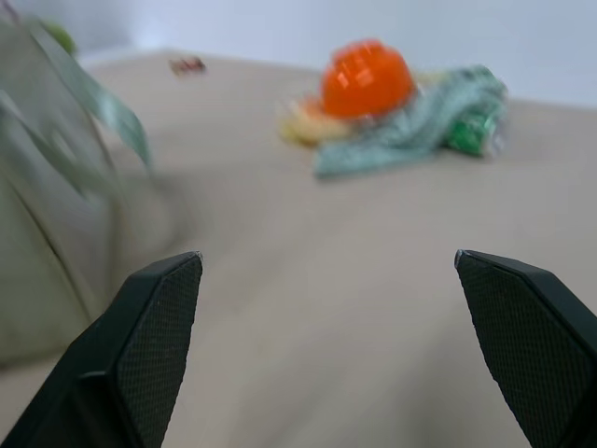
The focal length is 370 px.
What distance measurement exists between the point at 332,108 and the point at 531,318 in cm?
36.1

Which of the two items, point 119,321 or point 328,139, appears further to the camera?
point 328,139

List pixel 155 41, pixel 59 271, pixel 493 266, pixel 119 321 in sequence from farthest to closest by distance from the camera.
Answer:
1. pixel 155 41
2. pixel 59 271
3. pixel 493 266
4. pixel 119 321

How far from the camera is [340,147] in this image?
395 mm

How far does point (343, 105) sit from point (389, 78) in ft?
0.181

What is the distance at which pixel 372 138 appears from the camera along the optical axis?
0.390 m

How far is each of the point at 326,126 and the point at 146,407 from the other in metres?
0.379

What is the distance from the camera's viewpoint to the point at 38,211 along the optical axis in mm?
169

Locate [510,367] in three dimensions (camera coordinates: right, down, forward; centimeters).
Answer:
(4.5, 3.0, 7.7)

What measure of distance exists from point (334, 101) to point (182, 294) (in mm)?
353

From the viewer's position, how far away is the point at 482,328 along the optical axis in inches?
3.52

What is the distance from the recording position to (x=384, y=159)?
387 millimetres

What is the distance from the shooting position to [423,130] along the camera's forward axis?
15.08 inches

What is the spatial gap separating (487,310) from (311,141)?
35.7 centimetres

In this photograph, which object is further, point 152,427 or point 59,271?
point 59,271

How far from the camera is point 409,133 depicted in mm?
382

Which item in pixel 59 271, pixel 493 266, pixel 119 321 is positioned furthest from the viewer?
pixel 59 271

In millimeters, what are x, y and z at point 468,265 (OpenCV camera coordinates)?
(45, 11, 97)

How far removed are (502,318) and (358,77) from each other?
351 millimetres

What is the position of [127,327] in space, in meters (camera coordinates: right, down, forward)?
(-0.029, 0.017, 0.062)

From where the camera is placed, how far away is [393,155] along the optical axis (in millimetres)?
391

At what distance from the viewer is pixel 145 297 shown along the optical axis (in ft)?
0.225

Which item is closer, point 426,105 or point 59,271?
point 59,271
